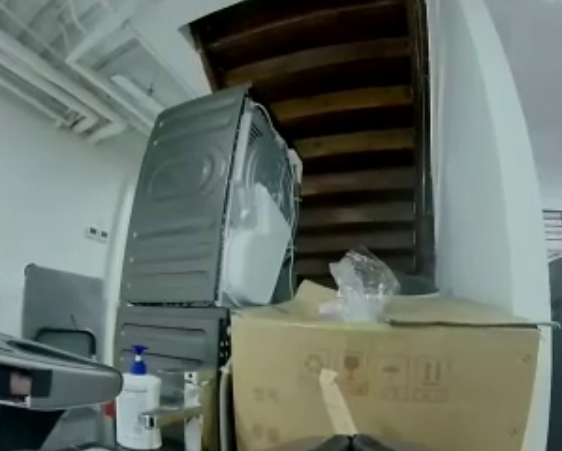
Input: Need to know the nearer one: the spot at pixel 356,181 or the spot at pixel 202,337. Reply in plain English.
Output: The spot at pixel 202,337 is closer.
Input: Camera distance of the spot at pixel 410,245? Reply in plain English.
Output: Maybe 2.13 m.
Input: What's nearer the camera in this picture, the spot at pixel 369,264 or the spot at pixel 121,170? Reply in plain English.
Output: The spot at pixel 369,264 is nearer the lens.
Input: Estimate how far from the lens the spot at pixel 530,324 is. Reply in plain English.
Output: 0.28 m, roughly.
